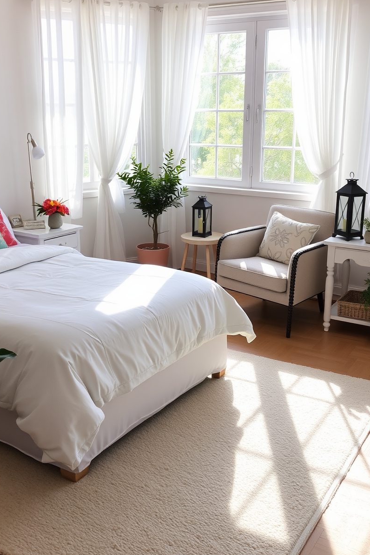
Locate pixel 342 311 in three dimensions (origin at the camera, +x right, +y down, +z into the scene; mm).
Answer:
(1151, 248, 4018)

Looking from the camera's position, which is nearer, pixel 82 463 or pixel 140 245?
pixel 82 463

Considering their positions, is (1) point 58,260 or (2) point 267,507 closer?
(2) point 267,507

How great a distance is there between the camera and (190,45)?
195 inches

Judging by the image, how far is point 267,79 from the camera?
15.8ft

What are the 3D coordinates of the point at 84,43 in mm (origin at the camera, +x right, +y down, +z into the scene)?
(-887, -2071, 4779)

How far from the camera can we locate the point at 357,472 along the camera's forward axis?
8.16ft

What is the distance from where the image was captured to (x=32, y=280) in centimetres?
313

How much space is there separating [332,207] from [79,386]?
303 centimetres

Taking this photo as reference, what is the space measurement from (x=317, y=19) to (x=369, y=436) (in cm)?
326

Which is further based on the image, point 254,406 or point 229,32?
point 229,32

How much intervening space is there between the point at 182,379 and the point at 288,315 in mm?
1229

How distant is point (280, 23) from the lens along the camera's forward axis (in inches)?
183

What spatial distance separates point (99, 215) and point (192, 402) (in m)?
2.59

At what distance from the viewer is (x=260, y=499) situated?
2.29m

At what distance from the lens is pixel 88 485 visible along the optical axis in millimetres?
2366

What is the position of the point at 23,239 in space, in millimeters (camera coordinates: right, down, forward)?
(-1289, -304, 4395)

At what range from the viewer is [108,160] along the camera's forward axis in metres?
5.07

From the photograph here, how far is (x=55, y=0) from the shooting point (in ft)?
14.8

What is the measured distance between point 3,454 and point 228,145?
357 centimetres

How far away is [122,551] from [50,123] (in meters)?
3.69

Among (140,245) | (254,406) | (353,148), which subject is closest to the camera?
(254,406)

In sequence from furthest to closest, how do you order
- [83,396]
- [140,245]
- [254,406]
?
[140,245] → [254,406] → [83,396]
